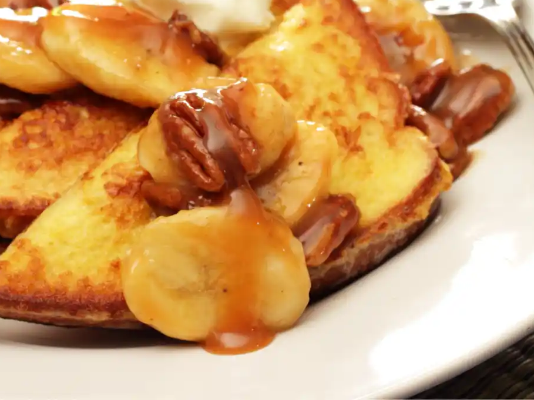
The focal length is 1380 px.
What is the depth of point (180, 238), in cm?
28.2
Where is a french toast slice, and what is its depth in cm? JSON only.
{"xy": [318, 93], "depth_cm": 32.6}
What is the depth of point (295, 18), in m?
0.340
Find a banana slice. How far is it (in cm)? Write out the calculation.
Position in the image: (215, 275)
Edges: (121, 275), (307, 275)
Size in pixels = 307 − 121 = 186 px
True size ≈ 3.8 cm
Depth = focal length × true size / size in pixels = 1380 × 3.8 / 186 = 28.2 cm
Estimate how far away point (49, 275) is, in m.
0.299
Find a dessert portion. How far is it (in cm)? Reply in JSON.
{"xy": [105, 118], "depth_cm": 32.7}
